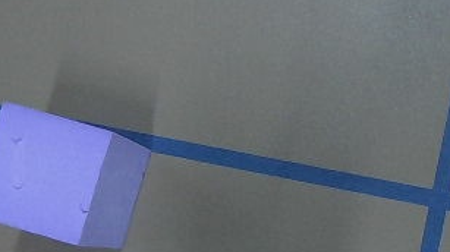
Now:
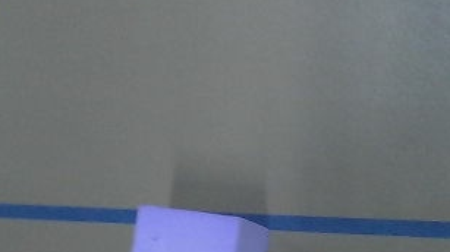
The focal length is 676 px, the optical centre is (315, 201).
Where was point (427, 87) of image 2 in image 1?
[341, 28]
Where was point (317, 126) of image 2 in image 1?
[219, 49]
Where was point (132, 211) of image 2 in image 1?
out of view
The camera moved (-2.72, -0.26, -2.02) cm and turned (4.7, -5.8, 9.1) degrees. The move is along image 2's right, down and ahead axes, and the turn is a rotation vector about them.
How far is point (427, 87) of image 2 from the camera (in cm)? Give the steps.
In image 1: (341, 28)
Lens distortion: small
With the camera's turn undone = (341, 28) rotated by (-4.7, 5.8, -9.1) degrees = (386, 78)
Parallax in x = 386 - 427 = -41 px
Pixels from centre = 386 - 315 = 71 px
Depth = (focal length * move right - pixels from centre * move ahead) / parallax = (676 * (-2.72) - 71 * (-2.02)) / (-41) = (-1838.72 - (-143.42)) / (-41) = -1695.3 / (-41) = 41.3 cm
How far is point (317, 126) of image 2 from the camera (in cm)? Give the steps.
In image 1: (219, 49)
Lens distortion: small
With the camera's turn undone = (219, 49) rotated by (-4.7, 5.8, -9.1) degrees = (271, 119)
Parallax in x = 271 - 317 = -46 px
Pixels from centre = 271 - 315 = -44 px
Depth = (focal length * move right - pixels from centre * move ahead) / parallax = (676 * (-2.72) - (-44) * (-2.02)) / (-46) = (-1838.72 - 88.88) / (-46) = -1927.6 / (-46) = 41.9 cm
